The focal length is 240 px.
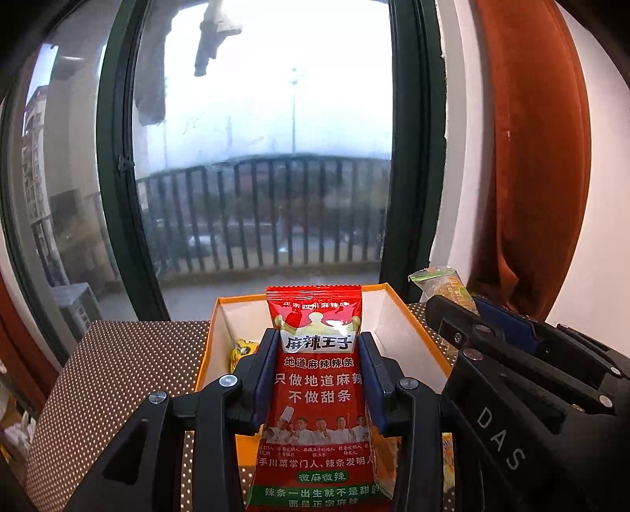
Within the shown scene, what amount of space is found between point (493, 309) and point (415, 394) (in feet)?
0.266

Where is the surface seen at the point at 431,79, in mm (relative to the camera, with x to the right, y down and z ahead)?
(277, -480, 409)

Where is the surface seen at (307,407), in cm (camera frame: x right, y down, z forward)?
(-0.5, 5.4, 8.8)

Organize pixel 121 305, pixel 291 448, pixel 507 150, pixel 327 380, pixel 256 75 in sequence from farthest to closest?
pixel 121 305 → pixel 256 75 → pixel 507 150 → pixel 327 380 → pixel 291 448

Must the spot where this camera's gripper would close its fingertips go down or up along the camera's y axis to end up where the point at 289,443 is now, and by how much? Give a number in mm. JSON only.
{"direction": "down", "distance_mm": 29}

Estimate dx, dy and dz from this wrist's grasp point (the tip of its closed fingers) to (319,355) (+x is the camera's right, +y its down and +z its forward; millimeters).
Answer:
(0, 3, -22)

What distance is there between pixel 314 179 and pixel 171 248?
444mm

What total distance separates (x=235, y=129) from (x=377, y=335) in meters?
0.567

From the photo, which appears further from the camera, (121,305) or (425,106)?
(121,305)

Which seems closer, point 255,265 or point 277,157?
point 277,157

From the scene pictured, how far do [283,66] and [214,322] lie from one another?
0.581 meters

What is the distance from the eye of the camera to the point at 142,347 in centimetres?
39.6

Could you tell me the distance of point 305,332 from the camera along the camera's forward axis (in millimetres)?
120

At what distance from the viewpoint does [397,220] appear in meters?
0.643

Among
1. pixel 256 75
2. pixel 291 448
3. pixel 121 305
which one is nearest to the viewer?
pixel 291 448

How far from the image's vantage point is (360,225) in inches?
26.08

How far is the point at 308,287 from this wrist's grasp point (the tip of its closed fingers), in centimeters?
3.3

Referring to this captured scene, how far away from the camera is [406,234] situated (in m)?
0.664

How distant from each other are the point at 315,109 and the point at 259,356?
0.587m

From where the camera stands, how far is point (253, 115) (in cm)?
47.6

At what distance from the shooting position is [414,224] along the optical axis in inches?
25.35

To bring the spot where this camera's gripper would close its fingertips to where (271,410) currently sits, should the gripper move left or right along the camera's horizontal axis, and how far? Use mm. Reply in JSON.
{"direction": "left", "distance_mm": 20}

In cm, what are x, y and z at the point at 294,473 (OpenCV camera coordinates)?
(-0.9, 7.2, 6.6)

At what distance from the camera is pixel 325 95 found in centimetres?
47.6

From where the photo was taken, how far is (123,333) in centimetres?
42.3

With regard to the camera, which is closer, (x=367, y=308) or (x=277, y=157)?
(x=367, y=308)

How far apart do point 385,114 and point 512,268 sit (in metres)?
0.512
